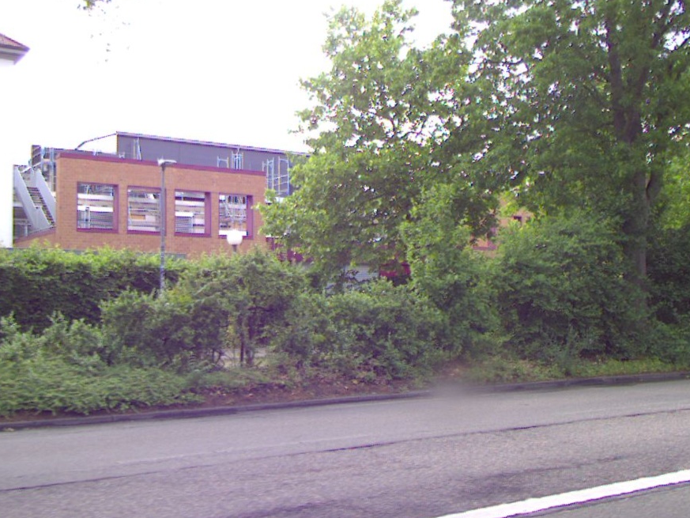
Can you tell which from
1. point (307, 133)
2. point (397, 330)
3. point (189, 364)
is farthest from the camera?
point (307, 133)

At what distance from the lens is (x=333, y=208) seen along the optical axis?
82.2 feet

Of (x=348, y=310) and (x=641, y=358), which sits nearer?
(x=348, y=310)

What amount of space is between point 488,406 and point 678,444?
3.03 metres

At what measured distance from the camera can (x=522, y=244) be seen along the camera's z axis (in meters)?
17.6

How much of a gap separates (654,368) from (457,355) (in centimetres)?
445

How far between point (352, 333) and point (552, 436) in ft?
21.4

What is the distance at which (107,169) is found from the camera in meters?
34.3

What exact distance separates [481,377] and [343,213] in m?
12.0

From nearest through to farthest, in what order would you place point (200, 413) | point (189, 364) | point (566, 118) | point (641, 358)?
point (200, 413) < point (189, 364) < point (641, 358) < point (566, 118)

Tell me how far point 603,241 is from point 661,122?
128 inches

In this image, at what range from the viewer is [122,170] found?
34.8 meters

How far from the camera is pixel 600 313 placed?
17823mm

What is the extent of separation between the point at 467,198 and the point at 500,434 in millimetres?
18399

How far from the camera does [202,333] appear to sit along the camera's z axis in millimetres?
11895

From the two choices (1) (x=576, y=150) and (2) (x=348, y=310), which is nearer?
(2) (x=348, y=310)

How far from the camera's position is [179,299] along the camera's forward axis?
1213 centimetres

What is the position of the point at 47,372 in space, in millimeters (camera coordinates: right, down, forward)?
(-3982, 1461, 10019)

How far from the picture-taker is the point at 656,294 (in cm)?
1931

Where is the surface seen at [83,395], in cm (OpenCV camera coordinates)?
(-340, 170, 974)

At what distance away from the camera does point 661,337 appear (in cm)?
1851

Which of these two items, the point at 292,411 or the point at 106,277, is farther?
the point at 106,277

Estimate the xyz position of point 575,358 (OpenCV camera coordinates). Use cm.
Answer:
(453, 192, 1620)
